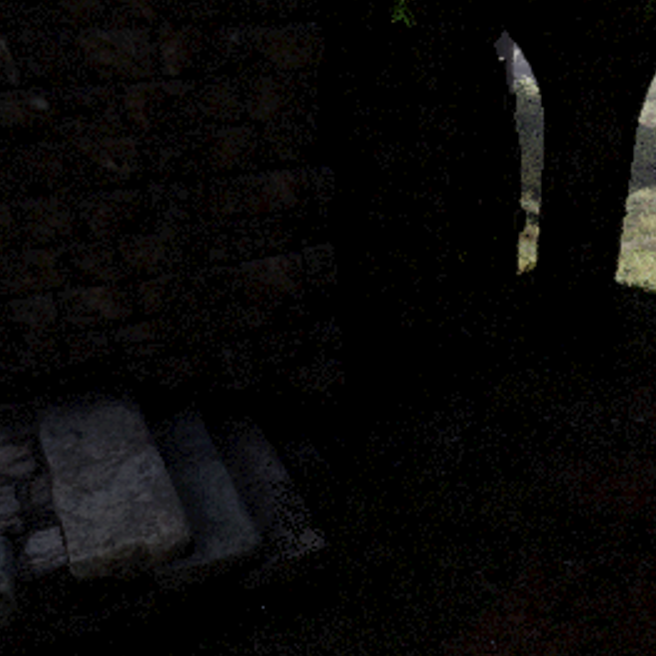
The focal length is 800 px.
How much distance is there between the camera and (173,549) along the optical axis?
20.2 feet

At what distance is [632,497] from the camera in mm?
7666

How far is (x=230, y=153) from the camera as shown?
299 inches

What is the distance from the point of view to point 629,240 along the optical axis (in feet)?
55.5

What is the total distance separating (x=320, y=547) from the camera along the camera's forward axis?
22.2ft

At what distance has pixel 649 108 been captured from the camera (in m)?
28.7

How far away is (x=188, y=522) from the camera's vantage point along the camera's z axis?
622cm

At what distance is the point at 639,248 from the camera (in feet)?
53.3

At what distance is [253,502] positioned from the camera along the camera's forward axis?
733 centimetres
